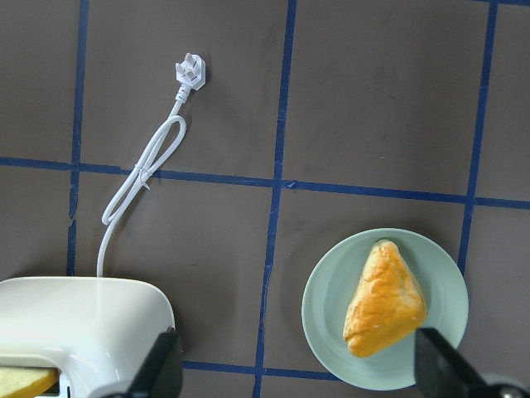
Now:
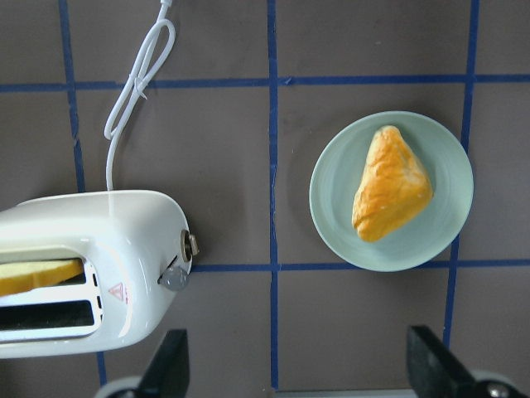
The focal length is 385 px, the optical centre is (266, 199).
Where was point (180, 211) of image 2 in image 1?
[167, 305]
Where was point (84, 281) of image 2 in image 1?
[57, 393]
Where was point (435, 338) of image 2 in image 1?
on the gripper
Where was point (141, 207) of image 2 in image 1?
[127, 306]
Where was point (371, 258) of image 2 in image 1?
[360, 372]
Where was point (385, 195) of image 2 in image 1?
[379, 314]
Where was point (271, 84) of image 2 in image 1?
[274, 186]
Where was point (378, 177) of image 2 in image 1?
[373, 295]
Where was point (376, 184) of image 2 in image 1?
[371, 301]
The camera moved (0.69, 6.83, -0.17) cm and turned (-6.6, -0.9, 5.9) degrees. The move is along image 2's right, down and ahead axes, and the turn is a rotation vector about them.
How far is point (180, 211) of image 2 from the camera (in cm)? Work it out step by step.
In image 1: (167, 305)
Lens distortion: small
With the camera's turn undone = (167, 305) rotated by (6.6, 0.9, -5.9) degrees = (185, 267)
Disparity in y = 267 − 211 = 56 px
Pixels from centre = 267 − 199 = 68 px
Depth = (focal length × move down − pixels from centre × move ahead) ÷ disparity = (385 × 6.83 − 68 × (-0.17)) ÷ 56 = (2629.55 − (-11.56)) ÷ 56 = 2641.11 ÷ 56 = 47.2 cm
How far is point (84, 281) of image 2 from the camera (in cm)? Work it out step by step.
In image 1: (57, 393)
Lens distortion: small
With the camera's turn undone = (57, 393) rotated by (6.6, 0.9, -5.9) degrees = (93, 358)
Disparity in y = 358 − 281 = 77 px
Pixels from centre = 358 − 199 = 159 px
Depth = (focal length × move down − pixels from centre × move ahead) ÷ disparity = (385 × 6.83 − 159 × (-0.17)) ÷ 77 = (2629.55 − (-27.03)) ÷ 77 = 2656.58 ÷ 77 = 34.5 cm
